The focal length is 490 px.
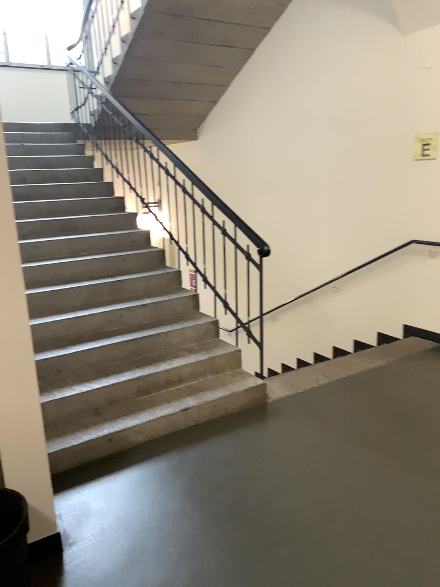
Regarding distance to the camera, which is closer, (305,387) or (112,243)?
(305,387)

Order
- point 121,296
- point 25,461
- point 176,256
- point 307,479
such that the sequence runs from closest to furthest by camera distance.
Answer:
point 25,461 < point 307,479 < point 121,296 < point 176,256

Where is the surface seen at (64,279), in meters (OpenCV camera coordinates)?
(-1.20, -0.06, 3.78)

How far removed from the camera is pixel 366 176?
182 inches

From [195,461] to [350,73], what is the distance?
385 cm

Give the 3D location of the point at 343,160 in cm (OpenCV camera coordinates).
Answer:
(123, -125, 480)

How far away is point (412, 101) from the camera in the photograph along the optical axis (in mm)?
4094

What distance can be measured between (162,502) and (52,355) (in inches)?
52.5

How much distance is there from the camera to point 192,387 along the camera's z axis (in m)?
3.23

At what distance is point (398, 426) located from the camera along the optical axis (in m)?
2.92

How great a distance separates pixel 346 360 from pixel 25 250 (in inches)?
110

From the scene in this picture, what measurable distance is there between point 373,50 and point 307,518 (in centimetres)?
398

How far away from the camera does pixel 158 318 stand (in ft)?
12.1

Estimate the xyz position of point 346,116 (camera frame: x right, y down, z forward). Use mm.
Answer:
(1233, -1651, 4727)

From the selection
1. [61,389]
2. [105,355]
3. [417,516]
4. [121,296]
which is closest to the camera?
[417,516]

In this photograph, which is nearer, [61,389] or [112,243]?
[61,389]

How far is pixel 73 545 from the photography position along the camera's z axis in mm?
2047

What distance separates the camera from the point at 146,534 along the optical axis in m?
2.10

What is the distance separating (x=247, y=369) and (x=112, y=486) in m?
1.41

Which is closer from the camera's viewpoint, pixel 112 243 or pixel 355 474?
pixel 355 474

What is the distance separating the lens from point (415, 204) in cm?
425

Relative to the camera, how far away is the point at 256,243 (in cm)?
313

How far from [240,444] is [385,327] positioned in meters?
2.46
